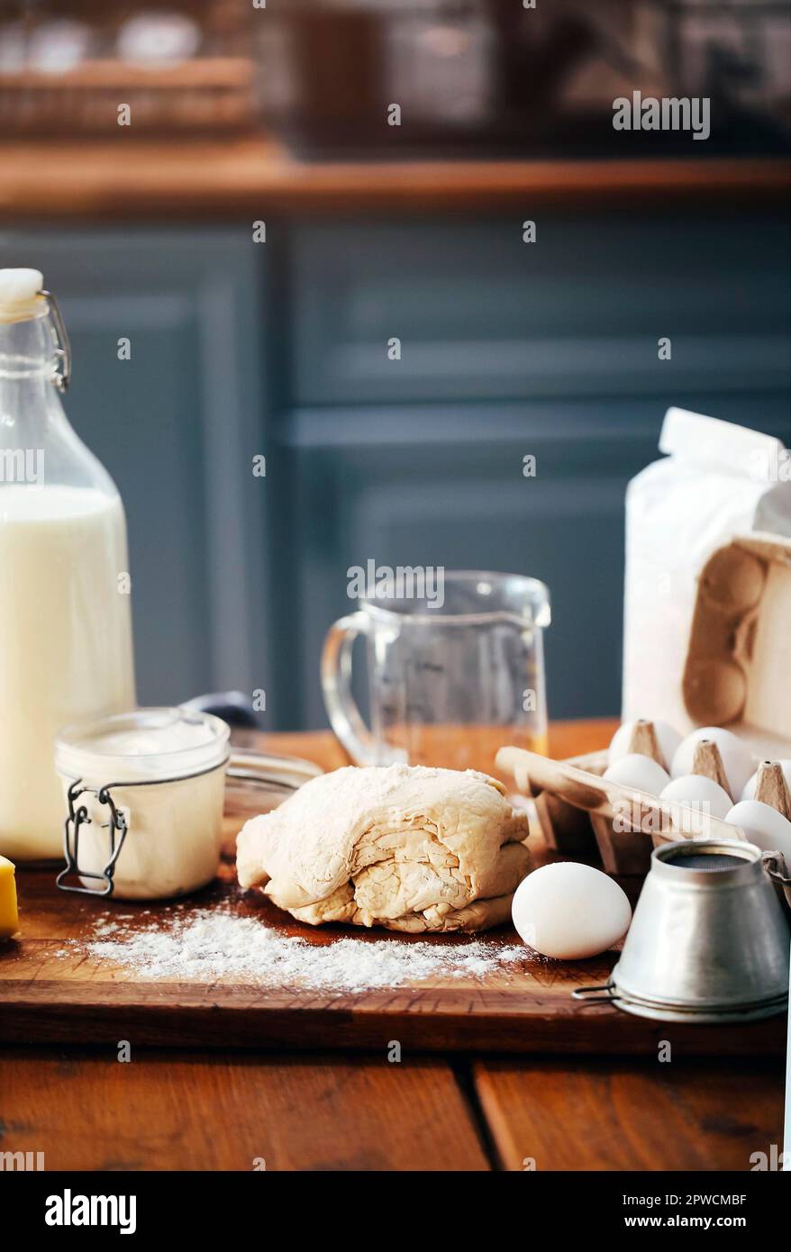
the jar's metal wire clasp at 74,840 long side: 5.4 cm
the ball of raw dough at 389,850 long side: 13.9 cm
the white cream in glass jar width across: 8.2 cm
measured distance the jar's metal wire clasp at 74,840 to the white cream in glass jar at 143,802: 4.6 cm
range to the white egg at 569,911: 99.4 cm
